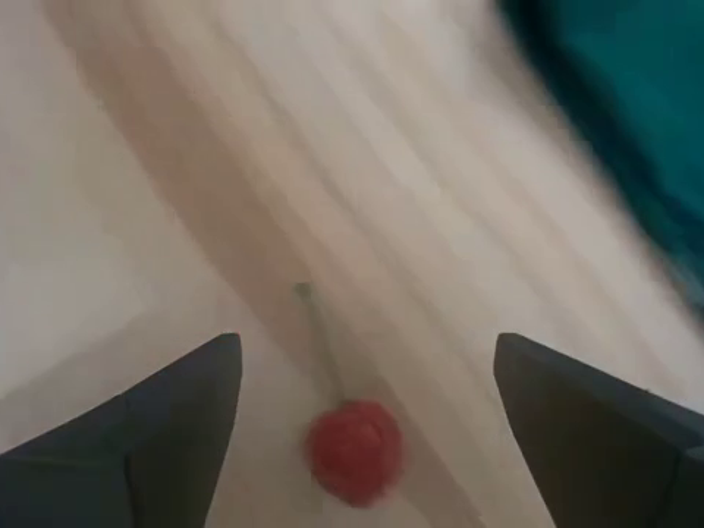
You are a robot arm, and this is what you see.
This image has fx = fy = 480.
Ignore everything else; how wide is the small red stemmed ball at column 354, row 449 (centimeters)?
about 2.8 cm
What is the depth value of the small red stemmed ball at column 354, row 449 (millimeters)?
about 130 mm
